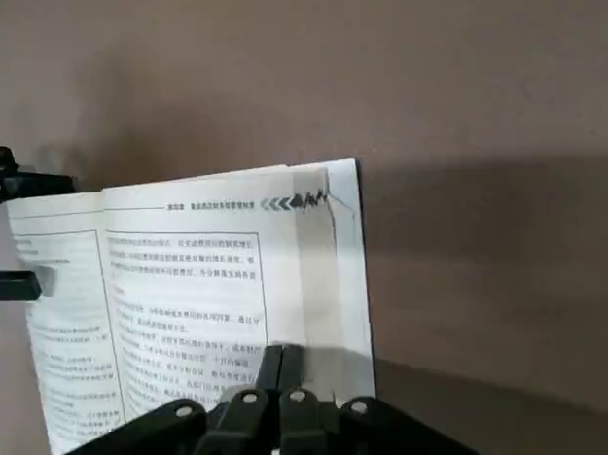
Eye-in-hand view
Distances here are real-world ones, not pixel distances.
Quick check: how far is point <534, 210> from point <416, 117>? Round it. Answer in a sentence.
Measured point to point, point <534, 210> and point <416, 117> are 0.05 m apart.
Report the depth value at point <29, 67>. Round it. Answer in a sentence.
The depth of point <29, 67> is 0.30 m.
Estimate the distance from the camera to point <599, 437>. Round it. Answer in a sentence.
Point <599, 437> appears at a camera distance of 0.10 m.
